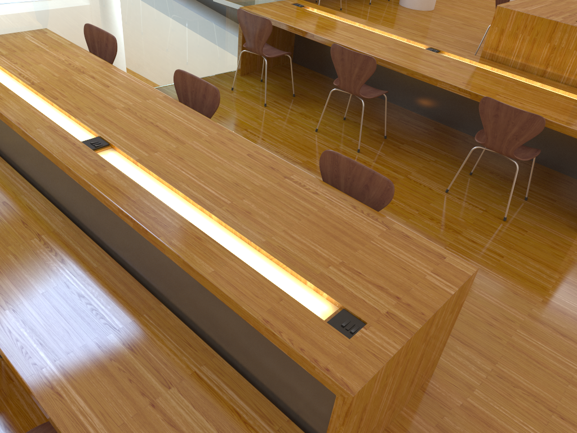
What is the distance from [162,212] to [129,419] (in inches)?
28.1

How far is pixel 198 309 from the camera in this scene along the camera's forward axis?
176 cm

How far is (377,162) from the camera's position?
3597 millimetres

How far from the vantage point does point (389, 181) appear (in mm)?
2038

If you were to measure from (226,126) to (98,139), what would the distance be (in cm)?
164

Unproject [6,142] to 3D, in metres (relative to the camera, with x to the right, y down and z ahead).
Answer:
(-1.42, -0.37, 2.52)

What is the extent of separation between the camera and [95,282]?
1.97 m

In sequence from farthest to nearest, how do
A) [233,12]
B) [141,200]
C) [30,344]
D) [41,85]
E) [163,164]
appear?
[233,12], [41,85], [163,164], [141,200], [30,344]

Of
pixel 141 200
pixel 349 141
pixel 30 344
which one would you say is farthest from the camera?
pixel 349 141

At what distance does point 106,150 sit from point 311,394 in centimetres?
141

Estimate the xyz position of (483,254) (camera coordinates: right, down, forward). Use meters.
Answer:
(1.11, 0.22, 2.84)

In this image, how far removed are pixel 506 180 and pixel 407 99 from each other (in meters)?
1.24

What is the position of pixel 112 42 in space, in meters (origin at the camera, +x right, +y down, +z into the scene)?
(-1.10, -1.09, 3.14)

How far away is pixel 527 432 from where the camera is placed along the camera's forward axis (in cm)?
195

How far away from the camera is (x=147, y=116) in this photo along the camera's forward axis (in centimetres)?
248

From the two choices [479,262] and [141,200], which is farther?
[479,262]

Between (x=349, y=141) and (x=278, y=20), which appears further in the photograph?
(x=278, y=20)

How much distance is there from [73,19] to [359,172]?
2.58 metres

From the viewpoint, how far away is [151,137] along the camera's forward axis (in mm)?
2314

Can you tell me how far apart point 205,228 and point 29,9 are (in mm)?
2466

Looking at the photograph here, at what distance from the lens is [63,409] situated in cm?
153

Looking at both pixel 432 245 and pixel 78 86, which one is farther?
pixel 78 86

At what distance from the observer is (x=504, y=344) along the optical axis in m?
2.31
